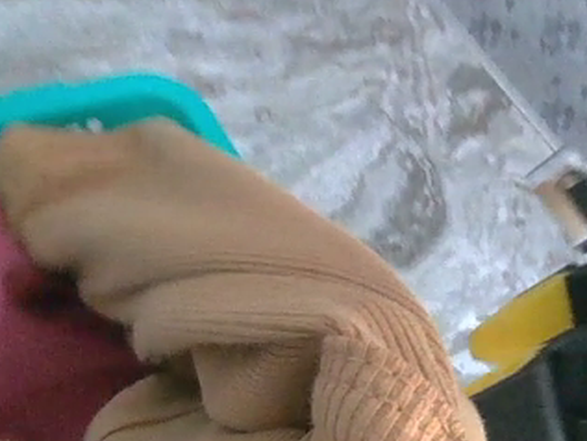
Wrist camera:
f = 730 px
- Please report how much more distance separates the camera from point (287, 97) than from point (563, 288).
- 8.6in
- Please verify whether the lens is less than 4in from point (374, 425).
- yes
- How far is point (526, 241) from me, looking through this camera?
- 23.0in
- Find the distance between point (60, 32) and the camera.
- 20.4in
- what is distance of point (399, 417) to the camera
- 2.8in
